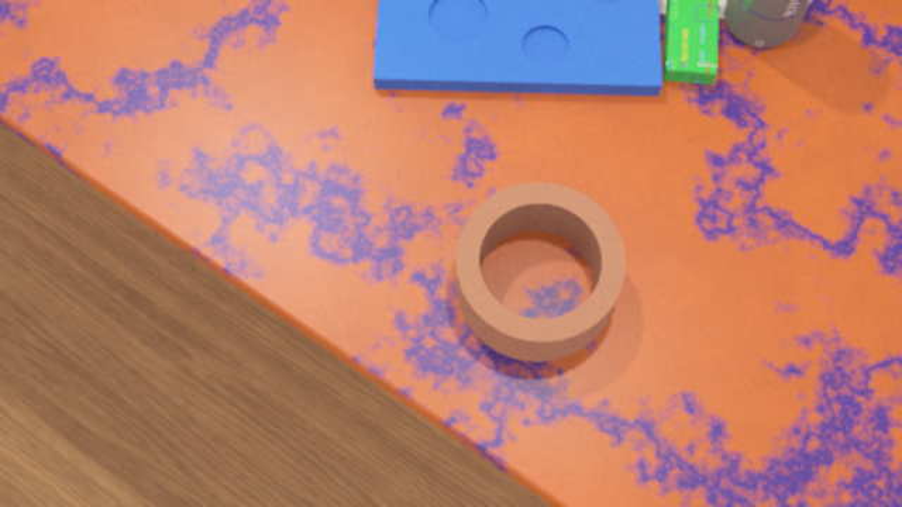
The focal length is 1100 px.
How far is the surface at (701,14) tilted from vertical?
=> 90°
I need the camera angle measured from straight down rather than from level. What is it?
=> 20°
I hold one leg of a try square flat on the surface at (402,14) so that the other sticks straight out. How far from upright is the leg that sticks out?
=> 0°
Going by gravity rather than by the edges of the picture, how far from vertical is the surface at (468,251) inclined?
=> 90°
